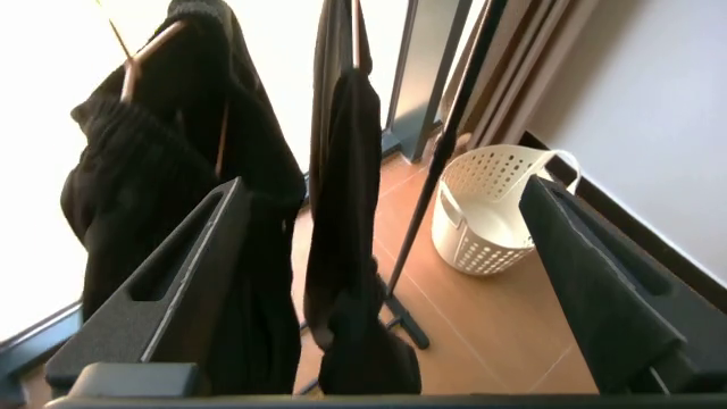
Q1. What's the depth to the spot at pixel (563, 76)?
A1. About 1277 mm.

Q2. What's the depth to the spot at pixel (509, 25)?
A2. About 1042 mm.

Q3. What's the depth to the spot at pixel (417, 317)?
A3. About 1261 mm.

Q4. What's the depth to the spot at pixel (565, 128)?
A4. About 1387 mm.

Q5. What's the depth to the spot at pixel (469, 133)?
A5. About 1537 mm.

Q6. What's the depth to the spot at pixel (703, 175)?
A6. About 1102 mm.

